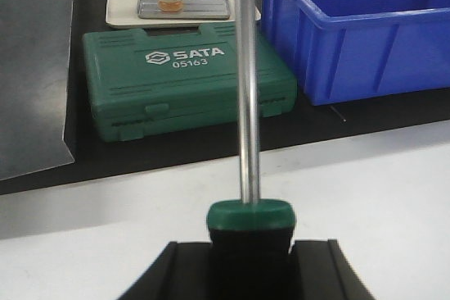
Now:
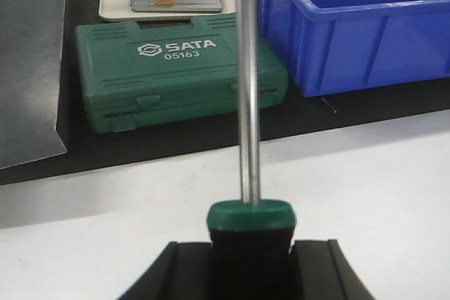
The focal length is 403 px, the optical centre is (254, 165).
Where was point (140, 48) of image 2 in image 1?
[148, 56]
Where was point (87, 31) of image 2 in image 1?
[94, 38]
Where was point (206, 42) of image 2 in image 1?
[214, 50]
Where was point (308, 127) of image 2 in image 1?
[317, 136]
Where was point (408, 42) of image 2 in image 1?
[419, 50]
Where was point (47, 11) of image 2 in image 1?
[55, 18]
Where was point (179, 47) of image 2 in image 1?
[187, 55]
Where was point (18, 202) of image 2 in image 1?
[24, 212]
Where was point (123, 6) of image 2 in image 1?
[130, 13]
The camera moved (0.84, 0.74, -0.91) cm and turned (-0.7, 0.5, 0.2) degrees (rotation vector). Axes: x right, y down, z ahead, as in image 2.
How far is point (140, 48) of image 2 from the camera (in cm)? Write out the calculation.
In image 1: (148, 56)
Lens distortion: small
Corrected for the turn = (148, 56) rotated by (0.7, -0.5, -0.2) degrees = (143, 51)
Shift in x = 143 − 140 = 3 px, too small to triangulate
Estimated depth ≈ 71.9 cm
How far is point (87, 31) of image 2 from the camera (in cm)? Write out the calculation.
In image 1: (94, 38)
Lens distortion: small
Corrected for the turn = (94, 38) rotated by (0.7, -0.5, -0.2) degrees = (89, 33)
Shift in x = 89 − 87 = 2 px, too small to triangulate
Estimated depth ≈ 75.1 cm
